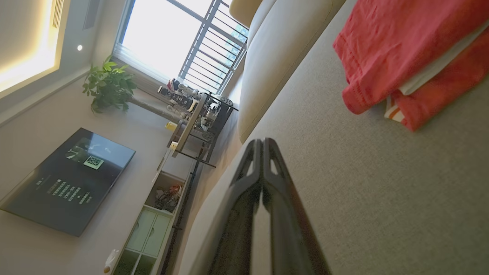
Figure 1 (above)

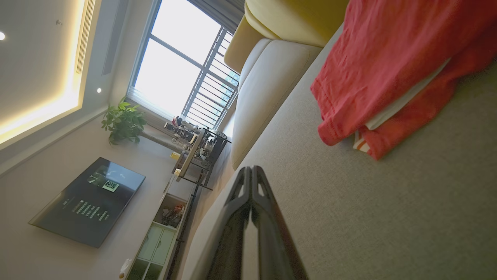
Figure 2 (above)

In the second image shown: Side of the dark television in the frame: left.
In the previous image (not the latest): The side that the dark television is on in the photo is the left.
